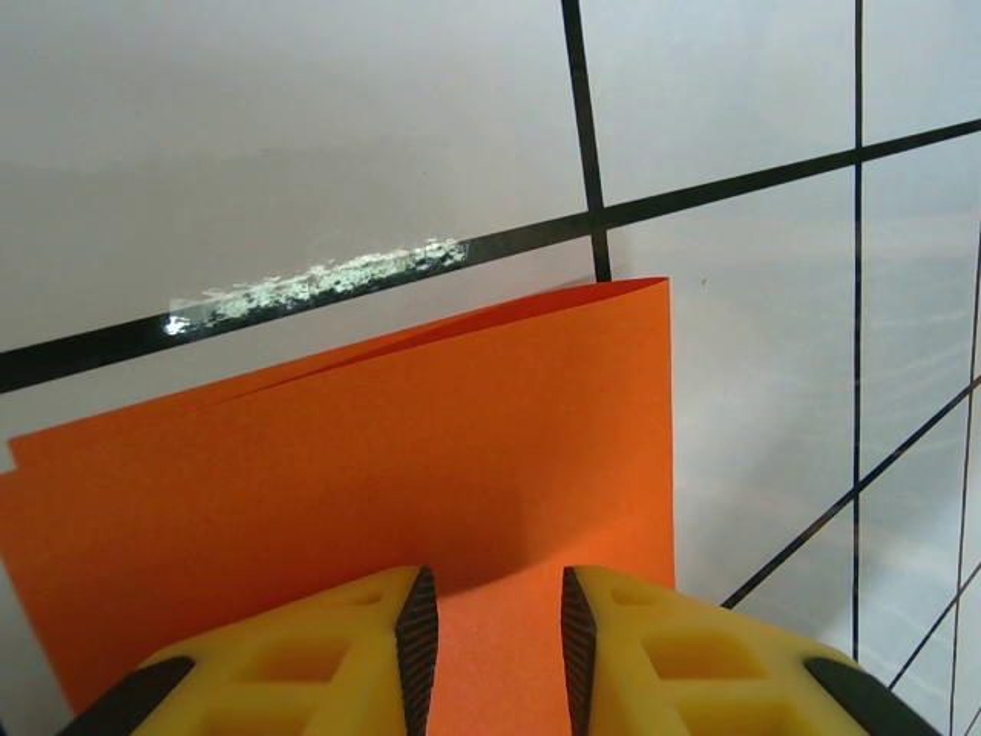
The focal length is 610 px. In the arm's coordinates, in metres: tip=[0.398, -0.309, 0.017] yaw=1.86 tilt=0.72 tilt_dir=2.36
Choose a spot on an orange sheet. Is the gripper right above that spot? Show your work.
Orange sheet: pixel (488, 445)
Going straight down, the gripper lands at: (480, 582)
Gap right in the picture ≈ 0.000 m
Gap up in the picture ≈ 0.023 m
Picture right, in the arm's axes = (cos(yaw), sin(yaw)) = (cos(1.86), sin(1.86)) = (-0.285, 0.958)
Picture up, in the arm's axes = (-sin(yaw), cos(yaw)) = (-0.958, -0.285)
Move = gap right × picture right + gap up × picture up = 0.000 × (-0.285, 0.958) + 0.023 × (-0.958, -0.285) = (-0.022, -0.007) m
New position = tip + move = (0.398, -0.309) + (-0.022, -0.007) = (0.376, -0.316) m
Distance to move = √((-0.022)² + (-0.007)²) = 0.023 m
Lined up (within 0.02 m)? 0.023 ≥ 0.02, so no
